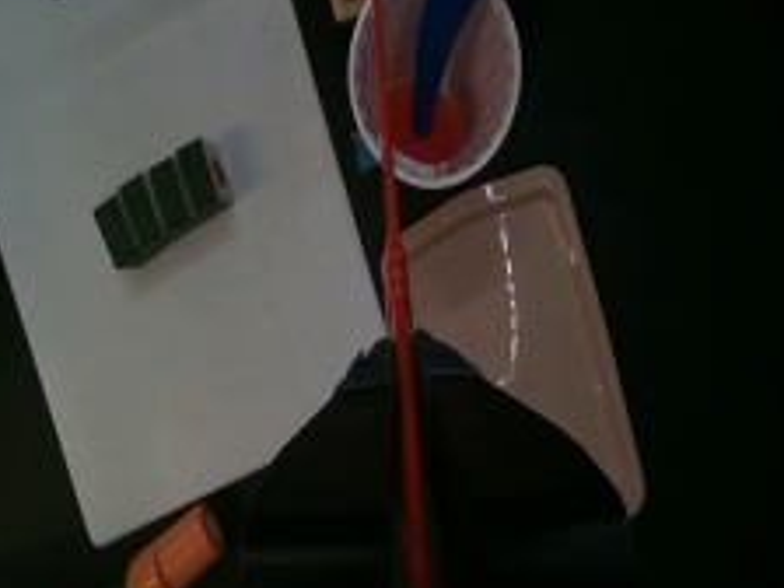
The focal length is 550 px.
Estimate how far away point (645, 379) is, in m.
0.416
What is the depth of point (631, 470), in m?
0.412
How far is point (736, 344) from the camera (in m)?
0.411
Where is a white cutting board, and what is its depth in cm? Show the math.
Pixel: (176, 376)
Endpoints: (1, 240), (328, 139)
Span in the image = √((328 − 1)² + (240 − 139)²) = 342 px
Physical span ≈ 28.4 cm
Distance from the camera = focal length × physical span / span in the image = 550 × 28.4 / 342 = 45.7 cm
